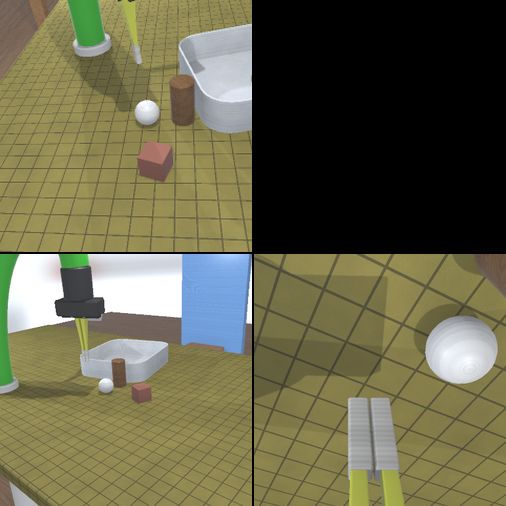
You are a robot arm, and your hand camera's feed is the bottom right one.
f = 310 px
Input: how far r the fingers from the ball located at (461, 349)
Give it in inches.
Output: About 2.7 inches.
